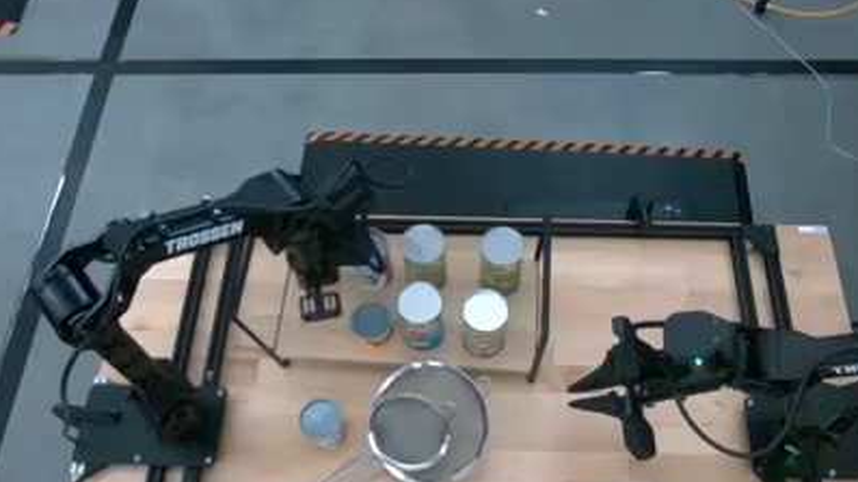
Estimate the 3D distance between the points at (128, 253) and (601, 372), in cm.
56.7
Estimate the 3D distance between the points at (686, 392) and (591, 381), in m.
0.124
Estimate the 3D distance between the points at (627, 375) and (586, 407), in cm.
10.9
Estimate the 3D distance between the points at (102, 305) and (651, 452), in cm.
63.2
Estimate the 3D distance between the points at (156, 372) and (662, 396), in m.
0.633
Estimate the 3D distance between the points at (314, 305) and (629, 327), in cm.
42.7
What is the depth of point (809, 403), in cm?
90.6
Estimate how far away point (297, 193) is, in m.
0.799
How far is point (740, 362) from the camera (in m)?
0.787
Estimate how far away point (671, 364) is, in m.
0.841
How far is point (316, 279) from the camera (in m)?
0.965
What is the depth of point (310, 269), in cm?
94.5
